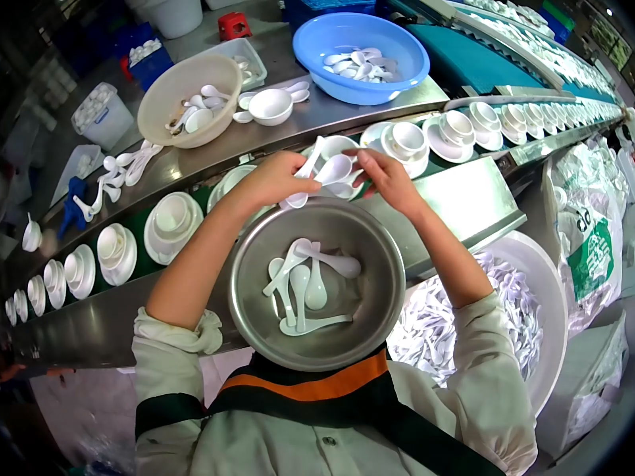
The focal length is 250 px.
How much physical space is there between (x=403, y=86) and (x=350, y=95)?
0.136 metres

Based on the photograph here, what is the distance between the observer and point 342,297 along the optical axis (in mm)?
406

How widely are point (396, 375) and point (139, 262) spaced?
67.1cm

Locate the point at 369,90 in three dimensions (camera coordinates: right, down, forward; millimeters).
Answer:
(114, -315, 446)

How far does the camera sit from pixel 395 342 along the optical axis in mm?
764

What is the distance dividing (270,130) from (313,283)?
377 mm

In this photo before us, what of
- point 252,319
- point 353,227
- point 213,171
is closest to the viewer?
point 252,319

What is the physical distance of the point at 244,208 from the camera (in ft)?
0.861

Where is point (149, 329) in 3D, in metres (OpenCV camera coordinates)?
(-0.194, 0.110, 0.222)

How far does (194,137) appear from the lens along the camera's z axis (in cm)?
43.6

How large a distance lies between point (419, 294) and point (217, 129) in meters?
0.755

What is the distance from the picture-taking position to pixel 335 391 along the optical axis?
238 mm

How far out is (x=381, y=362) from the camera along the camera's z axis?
25.7 cm

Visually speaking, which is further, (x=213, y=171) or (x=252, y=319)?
(x=213, y=171)

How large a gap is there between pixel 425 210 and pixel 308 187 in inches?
6.49

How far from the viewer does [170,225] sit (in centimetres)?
46.5

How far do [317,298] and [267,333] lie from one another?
0.345 ft

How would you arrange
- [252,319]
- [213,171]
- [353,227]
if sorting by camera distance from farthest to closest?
[213,171], [353,227], [252,319]

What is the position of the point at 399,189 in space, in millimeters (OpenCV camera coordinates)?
(114, -67, 321)

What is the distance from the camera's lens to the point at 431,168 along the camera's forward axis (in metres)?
0.517

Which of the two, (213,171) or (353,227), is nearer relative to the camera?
(353,227)

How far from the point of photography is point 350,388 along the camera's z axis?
23.5cm
